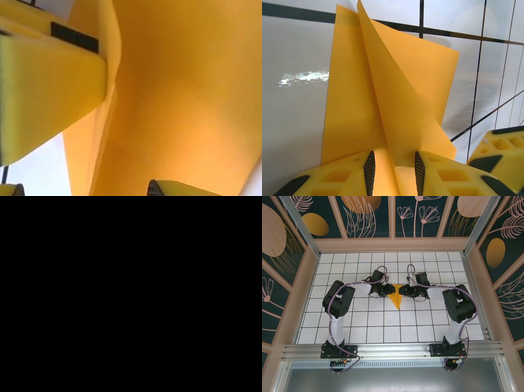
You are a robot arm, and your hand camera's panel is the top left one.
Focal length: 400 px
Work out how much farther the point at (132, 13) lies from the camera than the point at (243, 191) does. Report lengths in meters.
0.021

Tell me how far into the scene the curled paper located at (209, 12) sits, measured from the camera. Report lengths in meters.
0.121

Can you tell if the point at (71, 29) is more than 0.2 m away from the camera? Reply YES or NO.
NO.

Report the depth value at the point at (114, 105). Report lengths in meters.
0.142

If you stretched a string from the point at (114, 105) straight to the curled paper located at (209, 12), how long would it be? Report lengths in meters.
0.046

